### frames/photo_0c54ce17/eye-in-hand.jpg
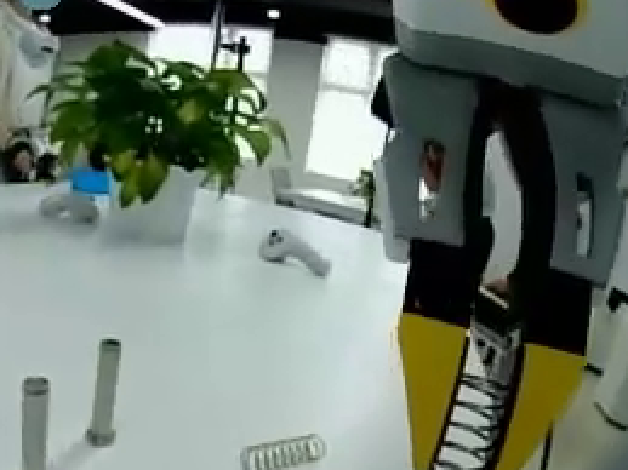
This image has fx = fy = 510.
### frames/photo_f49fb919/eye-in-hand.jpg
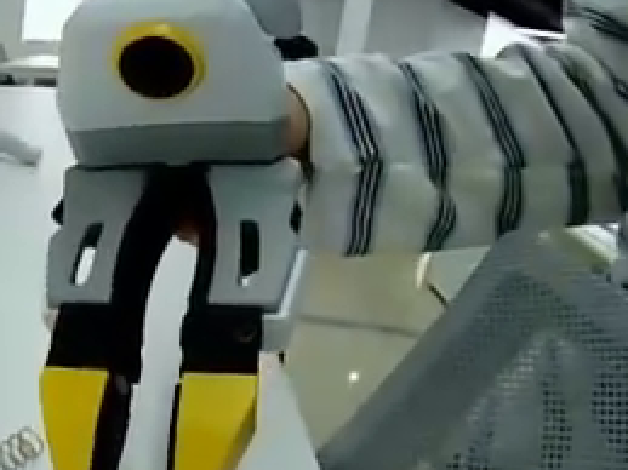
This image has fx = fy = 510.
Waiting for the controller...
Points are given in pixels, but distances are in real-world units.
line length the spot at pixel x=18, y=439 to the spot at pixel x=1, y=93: 1530 millimetres
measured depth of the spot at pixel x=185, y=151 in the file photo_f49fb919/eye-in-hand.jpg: 176 millimetres
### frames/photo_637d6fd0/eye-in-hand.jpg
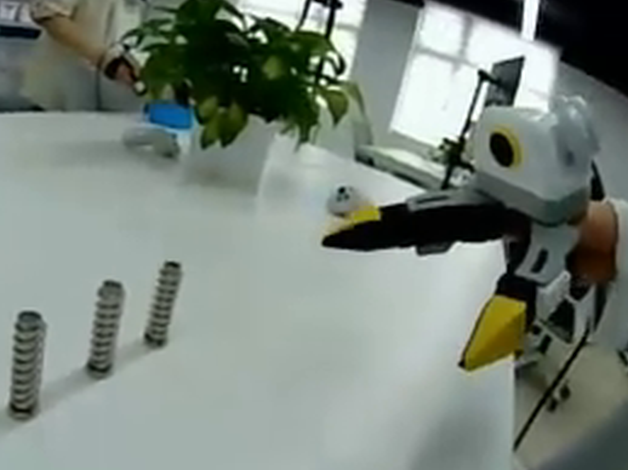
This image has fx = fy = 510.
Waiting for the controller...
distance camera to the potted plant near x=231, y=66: 789 millimetres
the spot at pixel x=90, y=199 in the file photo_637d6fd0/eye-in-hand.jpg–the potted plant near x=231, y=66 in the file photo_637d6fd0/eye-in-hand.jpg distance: 336 millimetres
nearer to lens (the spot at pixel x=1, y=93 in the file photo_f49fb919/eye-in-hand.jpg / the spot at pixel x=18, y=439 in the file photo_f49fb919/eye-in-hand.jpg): the spot at pixel x=18, y=439 in the file photo_f49fb919/eye-in-hand.jpg
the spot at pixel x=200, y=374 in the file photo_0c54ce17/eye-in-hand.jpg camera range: 358 millimetres
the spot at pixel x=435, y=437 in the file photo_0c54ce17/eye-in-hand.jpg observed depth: 136 millimetres
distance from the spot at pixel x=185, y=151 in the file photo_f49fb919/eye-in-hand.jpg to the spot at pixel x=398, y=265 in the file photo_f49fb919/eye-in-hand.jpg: 3360 millimetres
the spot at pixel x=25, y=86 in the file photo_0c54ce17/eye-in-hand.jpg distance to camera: 1386 millimetres
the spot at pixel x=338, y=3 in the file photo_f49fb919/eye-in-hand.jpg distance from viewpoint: 5429 millimetres
